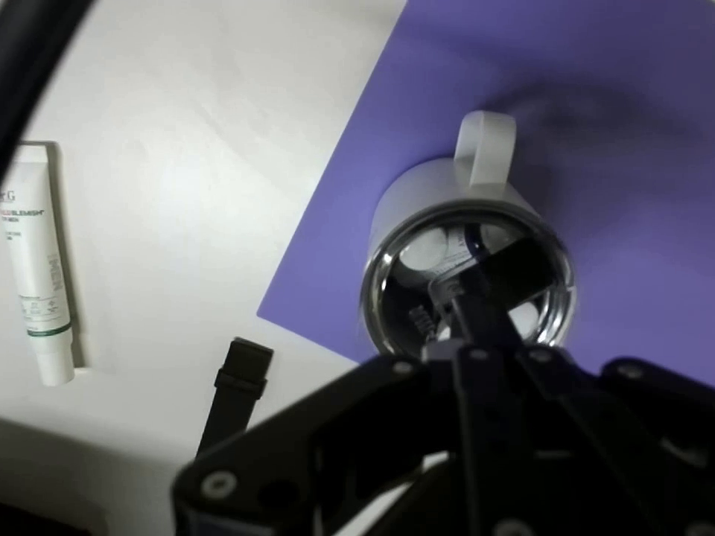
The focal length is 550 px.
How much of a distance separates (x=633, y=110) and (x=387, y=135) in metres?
0.13

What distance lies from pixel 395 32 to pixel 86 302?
240 mm

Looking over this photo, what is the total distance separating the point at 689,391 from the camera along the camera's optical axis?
0.11m

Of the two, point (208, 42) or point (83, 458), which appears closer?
point (208, 42)

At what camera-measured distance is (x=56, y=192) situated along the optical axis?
1.033ft

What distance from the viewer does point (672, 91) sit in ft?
0.89

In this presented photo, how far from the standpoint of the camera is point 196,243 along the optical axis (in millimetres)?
320

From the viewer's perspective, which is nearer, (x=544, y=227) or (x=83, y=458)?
(x=544, y=227)

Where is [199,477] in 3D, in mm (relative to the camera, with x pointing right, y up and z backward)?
(-25, -33, -87)

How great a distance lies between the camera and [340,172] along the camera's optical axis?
299mm

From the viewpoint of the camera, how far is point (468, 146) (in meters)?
0.26

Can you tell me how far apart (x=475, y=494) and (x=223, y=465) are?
0.04 metres

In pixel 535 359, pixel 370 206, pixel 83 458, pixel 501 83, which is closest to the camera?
pixel 535 359

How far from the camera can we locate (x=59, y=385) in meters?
0.34

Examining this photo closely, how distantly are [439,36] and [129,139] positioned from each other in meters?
0.17

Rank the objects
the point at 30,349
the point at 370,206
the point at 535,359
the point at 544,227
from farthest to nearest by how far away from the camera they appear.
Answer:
the point at 30,349, the point at 370,206, the point at 544,227, the point at 535,359

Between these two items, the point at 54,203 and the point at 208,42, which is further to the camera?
the point at 54,203

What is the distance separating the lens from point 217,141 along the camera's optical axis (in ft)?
0.98

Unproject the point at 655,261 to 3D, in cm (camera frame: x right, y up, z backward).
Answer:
(16.9, 0.4, -30.4)

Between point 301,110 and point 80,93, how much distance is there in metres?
0.12

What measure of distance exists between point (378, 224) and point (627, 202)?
0.14 metres

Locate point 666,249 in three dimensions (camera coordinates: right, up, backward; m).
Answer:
(0.174, 0.011, -0.301)

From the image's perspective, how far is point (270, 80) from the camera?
0.931 ft
